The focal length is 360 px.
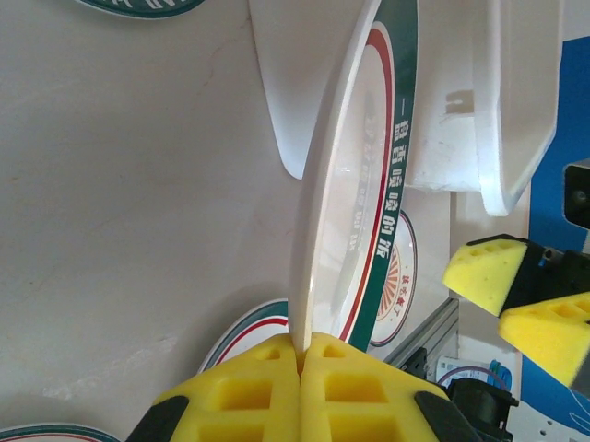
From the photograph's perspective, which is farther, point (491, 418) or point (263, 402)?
point (491, 418)

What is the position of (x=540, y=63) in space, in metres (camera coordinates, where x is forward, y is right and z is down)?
(0.412, 0.282, -0.180)

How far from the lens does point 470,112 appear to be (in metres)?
0.19

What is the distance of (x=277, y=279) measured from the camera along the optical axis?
1.073 feet

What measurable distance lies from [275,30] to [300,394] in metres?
0.31

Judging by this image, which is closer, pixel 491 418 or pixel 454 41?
pixel 454 41

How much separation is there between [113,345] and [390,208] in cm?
18.5

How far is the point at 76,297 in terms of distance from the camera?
200 mm

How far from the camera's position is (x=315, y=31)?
34.8 cm

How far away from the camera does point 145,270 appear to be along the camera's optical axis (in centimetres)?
23.1

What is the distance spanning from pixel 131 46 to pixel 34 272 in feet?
0.46

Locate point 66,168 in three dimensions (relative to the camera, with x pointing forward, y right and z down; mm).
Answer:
(193, -123, -28)

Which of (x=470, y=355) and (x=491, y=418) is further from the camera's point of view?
(x=470, y=355)

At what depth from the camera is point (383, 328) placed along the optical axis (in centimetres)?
48.1

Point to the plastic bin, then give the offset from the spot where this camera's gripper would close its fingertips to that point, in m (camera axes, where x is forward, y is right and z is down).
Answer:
(517, 110), offset (0.337, 0.265, -0.166)

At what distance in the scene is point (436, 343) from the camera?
0.69m

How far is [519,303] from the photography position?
256 mm

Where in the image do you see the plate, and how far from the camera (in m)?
(360, 183), 0.178 m

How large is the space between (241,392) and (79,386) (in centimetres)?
18.2
